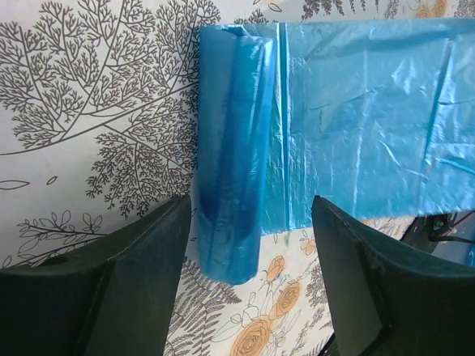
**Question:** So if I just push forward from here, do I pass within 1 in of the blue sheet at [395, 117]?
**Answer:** no

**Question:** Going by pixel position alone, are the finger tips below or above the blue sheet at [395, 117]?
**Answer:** below

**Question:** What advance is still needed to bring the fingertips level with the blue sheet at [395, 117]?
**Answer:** 45 mm

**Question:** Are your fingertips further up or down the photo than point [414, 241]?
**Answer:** up

